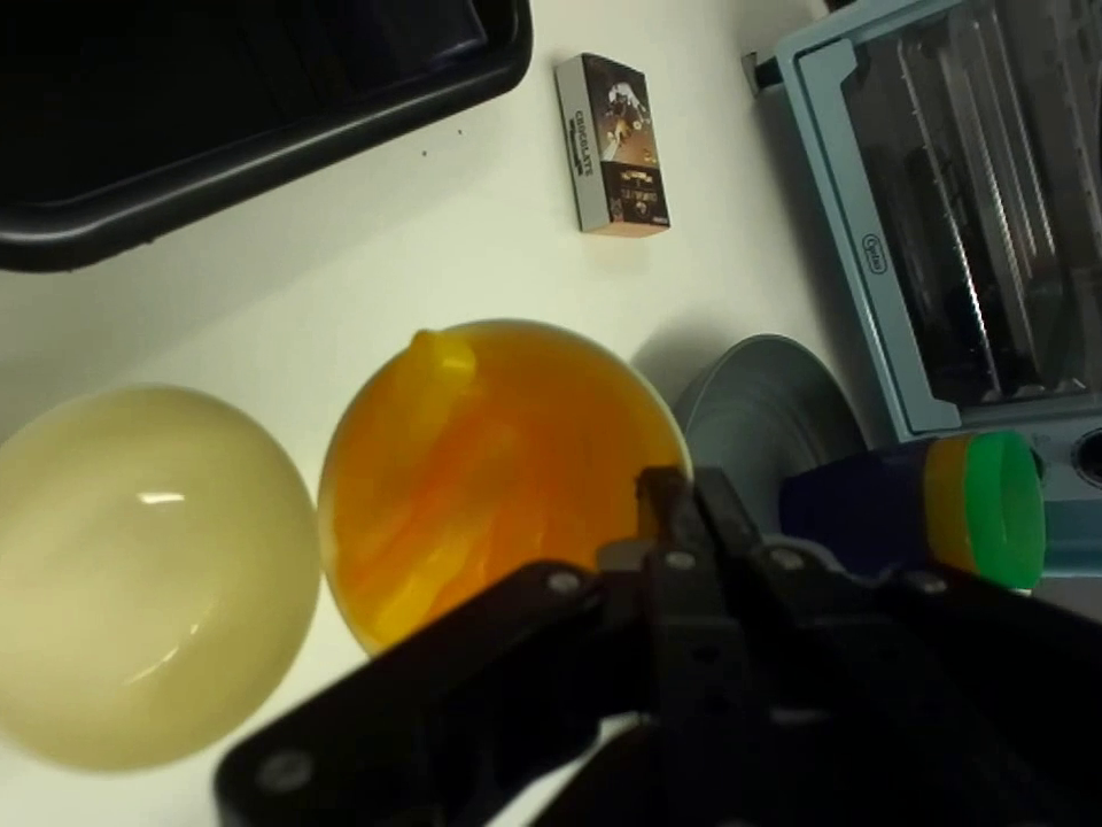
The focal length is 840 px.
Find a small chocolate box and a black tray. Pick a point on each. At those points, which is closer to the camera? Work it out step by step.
Small chocolate box: pixel (599, 87), depth ≈ 37.3 cm
Black tray: pixel (48, 130), depth ≈ 21.0 cm
Depths: 21.0 < 37.3
Closer to the camera: black tray
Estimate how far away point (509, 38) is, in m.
0.315
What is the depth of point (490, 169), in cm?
33.9
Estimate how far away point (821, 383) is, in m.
0.484
